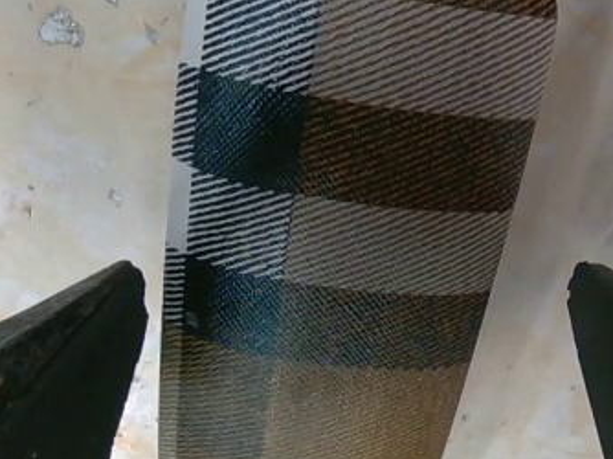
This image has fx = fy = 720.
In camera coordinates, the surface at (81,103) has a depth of 16.0 cm.
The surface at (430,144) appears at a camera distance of 11.2 cm.
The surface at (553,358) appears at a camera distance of 16.8 cm.
